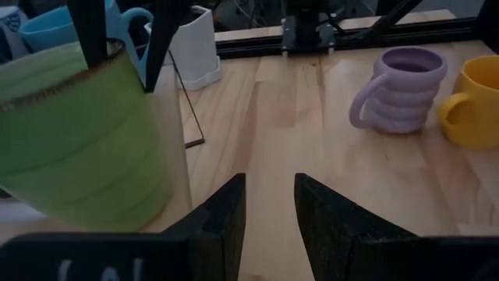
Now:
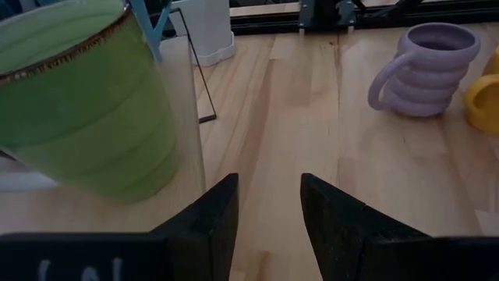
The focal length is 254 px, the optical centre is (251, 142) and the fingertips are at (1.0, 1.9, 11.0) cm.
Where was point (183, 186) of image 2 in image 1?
[171, 218]
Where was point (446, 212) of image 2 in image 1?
[429, 224]
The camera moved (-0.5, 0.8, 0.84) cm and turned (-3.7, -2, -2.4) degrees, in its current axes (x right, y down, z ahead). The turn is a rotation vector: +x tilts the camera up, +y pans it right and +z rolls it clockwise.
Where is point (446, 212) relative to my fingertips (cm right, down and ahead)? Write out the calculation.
Same point in image 1: (429, 224)
Lens distortion: small
Without the rotation = (429, 224) rotated by (3.7, 2, 2.4) degrees = (436, 216)
Disparity in x = 436 - 446 = -10 px
Pixels from centre = 436 - 251 = 185 px
Depth = (focal length · move right - pixels from centre · move ahead) / disparity = (254 · (-0.5) - 185 · 0.84) / (-10) = (-127 - 155.4) / (-10) = -282.4 / (-10) = 28.2 cm
Right of the camera ≈ 22.0 cm
Down from the camera ≈ 7.9 cm
From the fingertips = (right, down, depth) - fingertips = (22.0, 7.9, 28.2) - (1.0, 1.9, 11.0) = (21.0, 6.0, 17.2) cm
Is that point where the fingertips would close? no
